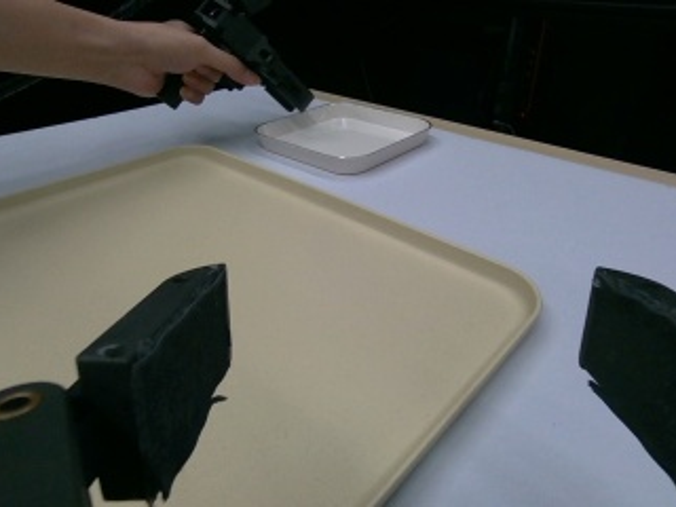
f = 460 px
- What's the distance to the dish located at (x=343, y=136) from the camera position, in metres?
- Looks like 0.527 m.
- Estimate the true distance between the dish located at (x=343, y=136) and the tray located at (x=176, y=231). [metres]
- I'd say 0.248 m.
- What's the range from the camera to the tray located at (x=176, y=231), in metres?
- Approximately 0.348 m.
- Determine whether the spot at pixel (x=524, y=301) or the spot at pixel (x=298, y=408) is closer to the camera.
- The spot at pixel (x=298, y=408) sits closer.
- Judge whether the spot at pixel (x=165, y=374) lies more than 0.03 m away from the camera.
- yep
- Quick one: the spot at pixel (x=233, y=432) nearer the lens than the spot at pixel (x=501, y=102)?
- yep
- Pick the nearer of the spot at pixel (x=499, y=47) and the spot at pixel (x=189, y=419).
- Looks like the spot at pixel (x=189, y=419).
